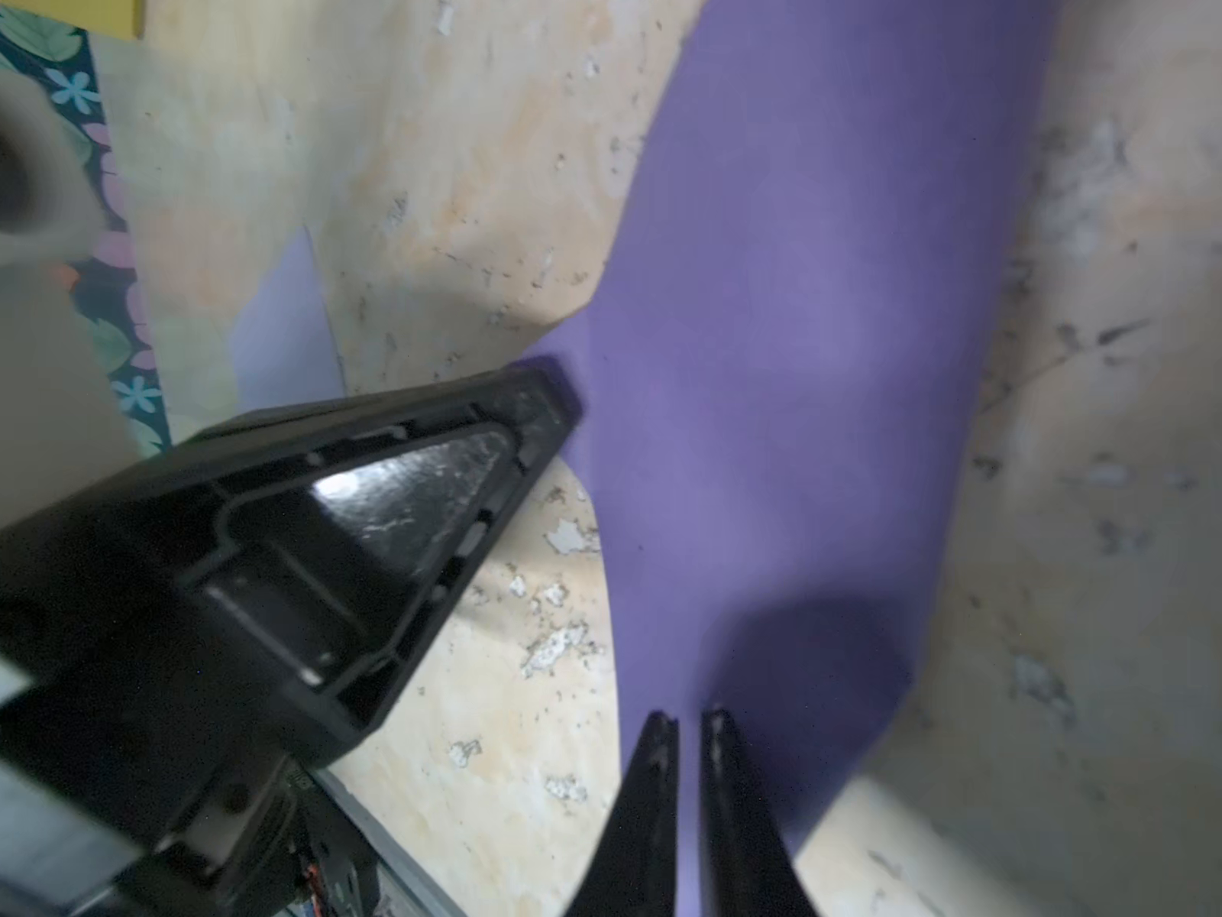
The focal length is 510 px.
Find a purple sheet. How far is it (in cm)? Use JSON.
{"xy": [774, 348], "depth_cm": 8.7}
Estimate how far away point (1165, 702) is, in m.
0.07
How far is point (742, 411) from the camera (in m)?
0.09
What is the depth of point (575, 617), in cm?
13.9
